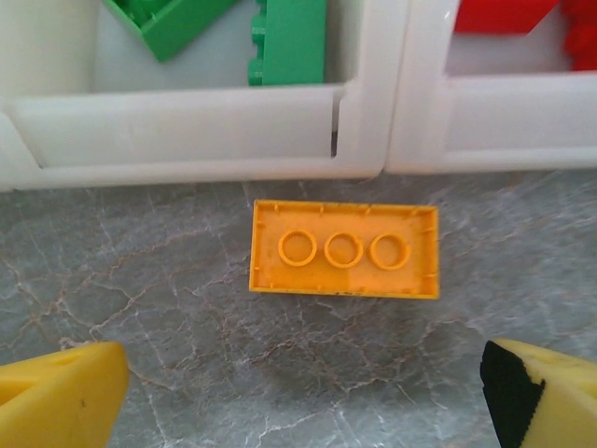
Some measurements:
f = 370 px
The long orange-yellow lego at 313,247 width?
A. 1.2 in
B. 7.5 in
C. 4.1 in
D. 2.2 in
A
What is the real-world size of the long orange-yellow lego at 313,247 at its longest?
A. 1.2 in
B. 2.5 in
B
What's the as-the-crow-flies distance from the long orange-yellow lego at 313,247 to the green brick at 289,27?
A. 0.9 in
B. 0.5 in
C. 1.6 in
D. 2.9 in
D
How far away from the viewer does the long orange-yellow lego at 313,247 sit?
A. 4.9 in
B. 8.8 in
A
